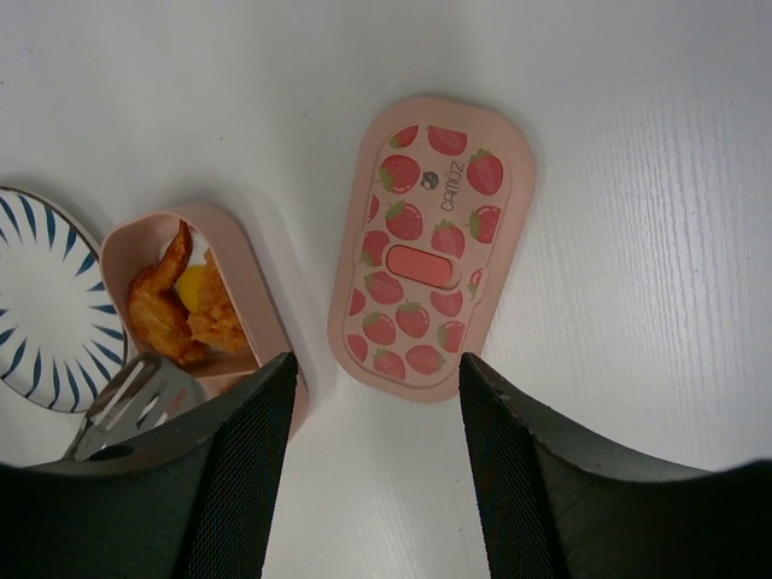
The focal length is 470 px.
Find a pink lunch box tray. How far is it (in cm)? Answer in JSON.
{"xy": [446, 169], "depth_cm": 26.5}
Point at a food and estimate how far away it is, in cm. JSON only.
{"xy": [181, 308], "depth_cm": 34.1}
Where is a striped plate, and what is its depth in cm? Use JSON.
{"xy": [63, 338], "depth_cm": 41.4}
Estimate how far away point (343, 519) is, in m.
0.386
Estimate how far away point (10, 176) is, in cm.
37.9
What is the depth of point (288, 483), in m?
0.392
